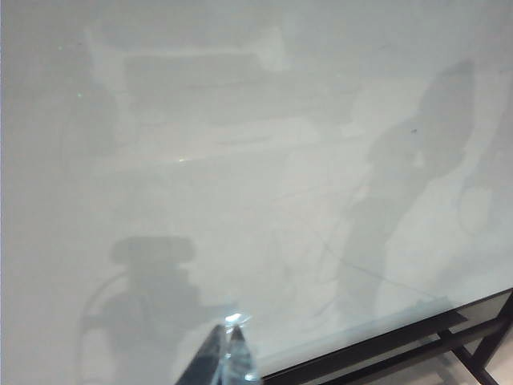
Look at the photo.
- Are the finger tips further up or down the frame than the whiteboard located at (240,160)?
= down
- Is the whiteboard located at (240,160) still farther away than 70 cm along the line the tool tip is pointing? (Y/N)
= N
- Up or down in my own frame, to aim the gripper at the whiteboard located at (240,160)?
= down
